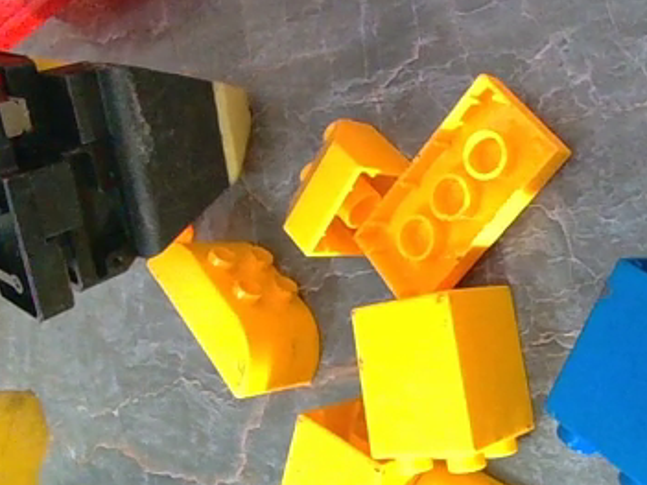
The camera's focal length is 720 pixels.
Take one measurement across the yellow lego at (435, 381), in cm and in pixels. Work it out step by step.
Real size: about 4.4 cm
Opposite edges: (363, 394), (524, 366)
Apparent size = sqrt((524 - 363)^2 + (394 - 366)^2) = 163 px
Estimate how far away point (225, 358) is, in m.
0.22
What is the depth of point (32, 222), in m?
0.19
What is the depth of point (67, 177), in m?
0.19
